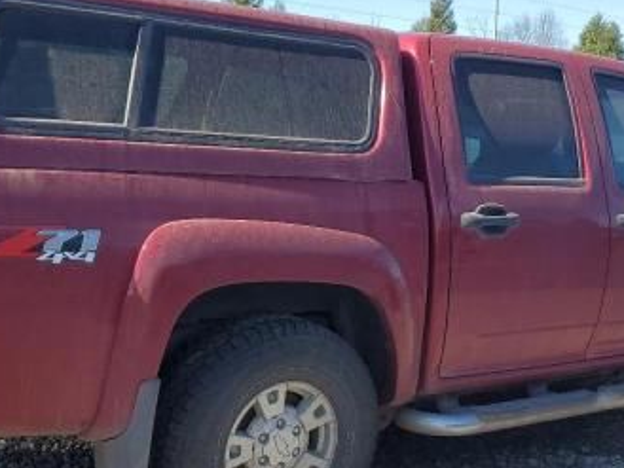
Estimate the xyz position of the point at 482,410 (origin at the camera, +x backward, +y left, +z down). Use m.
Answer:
(-3.74, -0.71, 0.74)

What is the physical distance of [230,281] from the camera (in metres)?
2.97

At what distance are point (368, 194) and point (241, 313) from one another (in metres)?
0.64

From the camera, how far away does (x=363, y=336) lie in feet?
11.6

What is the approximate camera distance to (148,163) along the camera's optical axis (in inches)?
115

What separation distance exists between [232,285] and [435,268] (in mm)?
858

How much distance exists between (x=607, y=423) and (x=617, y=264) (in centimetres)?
135

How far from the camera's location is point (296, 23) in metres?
3.41

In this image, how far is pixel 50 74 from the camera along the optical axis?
2.87 meters

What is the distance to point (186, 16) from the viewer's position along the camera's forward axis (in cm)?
315

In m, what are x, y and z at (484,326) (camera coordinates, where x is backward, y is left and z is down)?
(-3.68, -0.70, 0.38)

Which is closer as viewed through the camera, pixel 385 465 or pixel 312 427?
pixel 312 427

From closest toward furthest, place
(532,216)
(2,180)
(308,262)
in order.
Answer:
(2,180) → (308,262) → (532,216)

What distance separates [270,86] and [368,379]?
1.14 metres

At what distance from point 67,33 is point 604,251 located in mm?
2433

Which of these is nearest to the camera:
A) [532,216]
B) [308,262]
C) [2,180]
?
[2,180]

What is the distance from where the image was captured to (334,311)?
3452 mm

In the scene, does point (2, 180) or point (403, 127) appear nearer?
point (2, 180)

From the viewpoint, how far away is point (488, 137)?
3.81 metres

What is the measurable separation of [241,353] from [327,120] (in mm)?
933

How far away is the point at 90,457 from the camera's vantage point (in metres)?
4.02

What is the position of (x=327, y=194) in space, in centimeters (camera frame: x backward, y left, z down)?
(-326, -5, -14)
